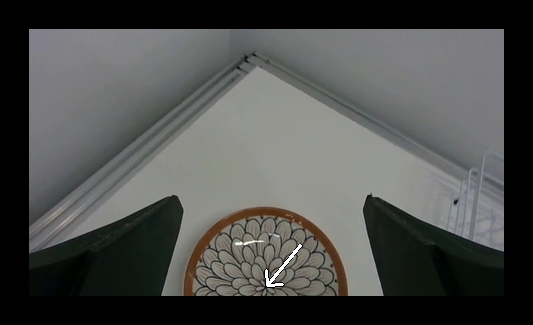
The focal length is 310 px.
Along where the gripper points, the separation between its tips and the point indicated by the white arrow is 6 centimeters.
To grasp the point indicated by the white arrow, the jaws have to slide left.
